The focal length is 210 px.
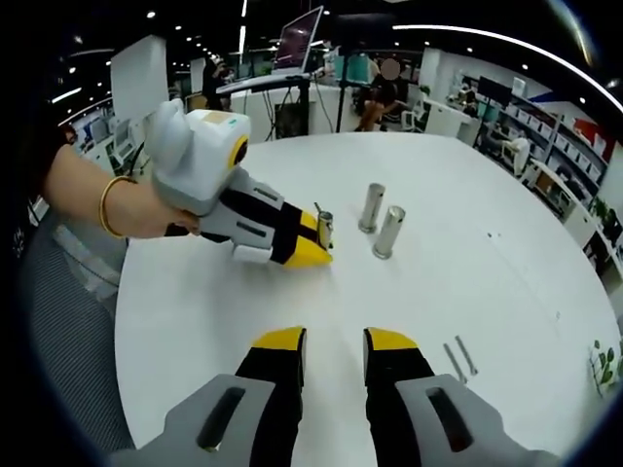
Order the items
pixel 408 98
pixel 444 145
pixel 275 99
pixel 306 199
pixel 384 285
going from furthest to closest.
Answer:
pixel 408 98 > pixel 275 99 > pixel 444 145 > pixel 306 199 > pixel 384 285

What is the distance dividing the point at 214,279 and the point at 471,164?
75.2 centimetres

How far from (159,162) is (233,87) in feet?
1.540

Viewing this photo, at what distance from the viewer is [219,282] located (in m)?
0.202

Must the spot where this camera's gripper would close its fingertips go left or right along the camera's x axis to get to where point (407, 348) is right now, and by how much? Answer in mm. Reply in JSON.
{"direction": "right", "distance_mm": 32}

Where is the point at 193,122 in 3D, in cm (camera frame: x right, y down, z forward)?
(-8.7, -7.6, 10.0)

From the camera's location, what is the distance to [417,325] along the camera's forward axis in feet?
0.593

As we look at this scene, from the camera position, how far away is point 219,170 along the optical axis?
0.394 ft

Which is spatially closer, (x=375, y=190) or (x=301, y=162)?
(x=375, y=190)

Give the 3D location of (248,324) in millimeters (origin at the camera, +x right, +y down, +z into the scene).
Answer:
(-72, 83, 174)

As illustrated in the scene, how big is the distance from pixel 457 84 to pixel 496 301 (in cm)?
607.9

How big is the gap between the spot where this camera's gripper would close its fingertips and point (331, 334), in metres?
0.056

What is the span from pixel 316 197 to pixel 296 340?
0.833 ft

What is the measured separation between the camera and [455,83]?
341.4 centimetres

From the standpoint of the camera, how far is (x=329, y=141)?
0.501 metres

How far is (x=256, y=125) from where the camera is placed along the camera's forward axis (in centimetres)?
166.3

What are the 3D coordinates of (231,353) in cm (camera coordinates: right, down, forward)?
(-8.4, 10.5, 15.1)

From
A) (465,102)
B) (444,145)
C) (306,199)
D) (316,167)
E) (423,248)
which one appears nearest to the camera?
(423,248)

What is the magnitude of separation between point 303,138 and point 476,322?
54.6cm

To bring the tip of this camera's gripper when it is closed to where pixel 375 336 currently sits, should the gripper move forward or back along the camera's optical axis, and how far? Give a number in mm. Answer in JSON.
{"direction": "back", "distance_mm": 35}

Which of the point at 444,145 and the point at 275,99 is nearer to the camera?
the point at 444,145

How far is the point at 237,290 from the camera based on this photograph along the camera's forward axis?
198 millimetres

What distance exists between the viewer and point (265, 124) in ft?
5.471

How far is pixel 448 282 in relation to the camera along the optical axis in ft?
0.714

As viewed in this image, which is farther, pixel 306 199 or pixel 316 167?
pixel 316 167

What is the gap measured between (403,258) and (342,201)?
0.129 metres

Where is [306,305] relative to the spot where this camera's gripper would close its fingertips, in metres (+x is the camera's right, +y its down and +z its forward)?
(-0.022, 0.006, 0.068)
